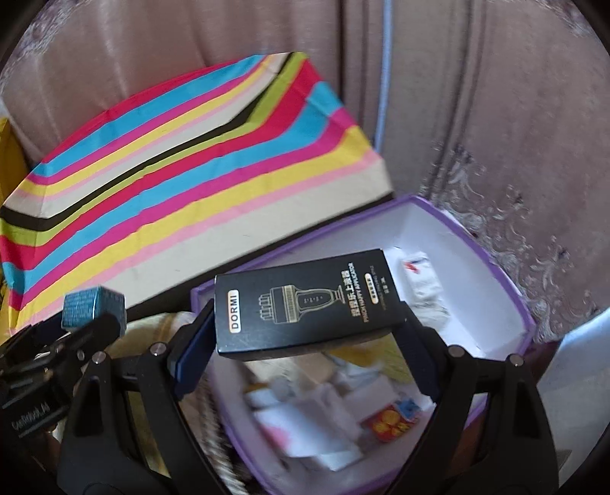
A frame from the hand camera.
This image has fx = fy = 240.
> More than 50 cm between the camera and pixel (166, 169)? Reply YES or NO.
NO
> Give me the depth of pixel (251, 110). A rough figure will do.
46 cm
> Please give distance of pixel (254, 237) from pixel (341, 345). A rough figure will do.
19 cm
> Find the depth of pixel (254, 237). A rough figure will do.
26 cm
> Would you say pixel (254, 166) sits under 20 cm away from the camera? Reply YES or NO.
NO
